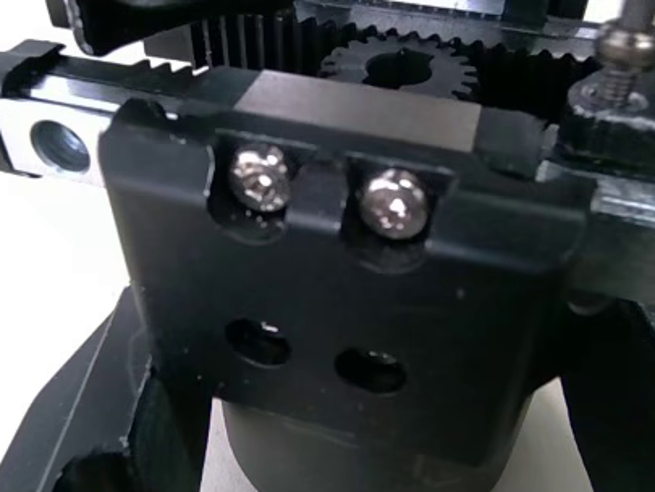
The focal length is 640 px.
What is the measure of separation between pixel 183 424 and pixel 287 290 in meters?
0.029

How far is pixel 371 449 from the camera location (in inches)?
2.75

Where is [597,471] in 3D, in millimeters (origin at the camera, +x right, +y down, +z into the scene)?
(31, 26, 75)

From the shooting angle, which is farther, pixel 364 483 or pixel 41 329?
pixel 41 329

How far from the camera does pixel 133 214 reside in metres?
0.051

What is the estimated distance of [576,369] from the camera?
0.079m

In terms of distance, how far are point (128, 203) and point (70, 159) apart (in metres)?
0.016

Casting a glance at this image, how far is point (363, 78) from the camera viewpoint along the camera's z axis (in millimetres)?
60

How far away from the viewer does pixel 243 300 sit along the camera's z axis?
0.173 ft

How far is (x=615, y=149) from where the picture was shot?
0.052m

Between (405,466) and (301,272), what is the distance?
33 mm

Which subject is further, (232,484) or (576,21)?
(232,484)

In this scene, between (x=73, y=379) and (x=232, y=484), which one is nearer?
(x=73, y=379)

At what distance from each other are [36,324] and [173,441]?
0.062 metres

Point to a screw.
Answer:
(620, 52)

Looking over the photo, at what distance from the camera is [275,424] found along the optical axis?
7.2 centimetres

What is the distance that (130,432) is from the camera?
60 mm

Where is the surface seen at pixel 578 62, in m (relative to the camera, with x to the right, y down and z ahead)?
(0.025, -0.019, 0.064)
